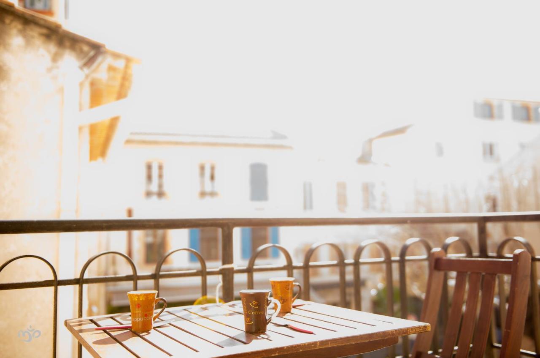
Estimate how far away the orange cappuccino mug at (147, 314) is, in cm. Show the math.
Edge pixels: (146, 290), (146, 332)
True size ≈ 11.5 cm
Apparent size = 332 − 290 = 42 px
Focal length ≈ 470 px
Distance from the camera = focal length × true size ÷ apparent size = 470 × 11.5 ÷ 42 = 128.7 cm
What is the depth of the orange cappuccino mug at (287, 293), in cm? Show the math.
Edge pixels: (285, 277), (285, 314)
True size ≈ 12.0 cm
Apparent size = 314 − 277 = 37 px
Distance from the camera = focal length × true size ÷ apparent size = 470 × 12.0 ÷ 37 = 152.4 cm
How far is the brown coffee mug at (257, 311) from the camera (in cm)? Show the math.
Edge pixels: (260, 289), (260, 334)
True size ≈ 11.8 cm
Apparent size = 334 − 289 = 45 px
Distance from the camera = focal length × true size ÷ apparent size = 470 × 11.8 ÷ 45 = 123.2 cm
